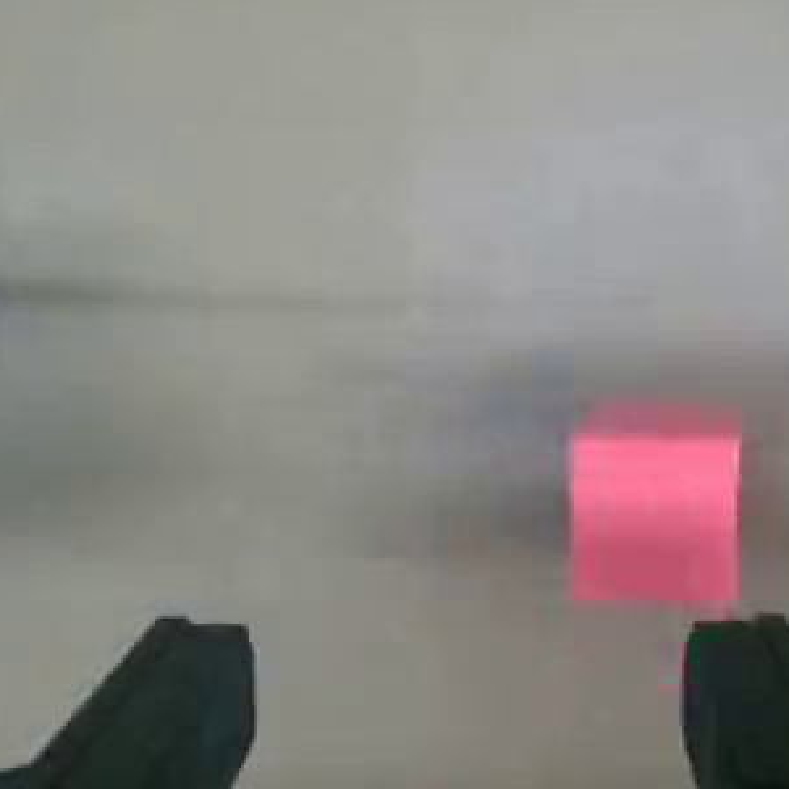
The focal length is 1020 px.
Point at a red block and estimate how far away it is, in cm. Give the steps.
Location: (651, 470)
Edges: (570, 503), (735, 508)
Size in pixels = √((735 − 570)² + (508 − 503)²) = 165 px
Actual size ≈ 5.8 cm
Distance from the camera = focal length × actual size / size in pixels = 1020 × 5.8 / 165 = 35.9 cm
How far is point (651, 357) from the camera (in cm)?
47.6
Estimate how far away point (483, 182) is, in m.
0.481
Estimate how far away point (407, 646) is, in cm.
49.6
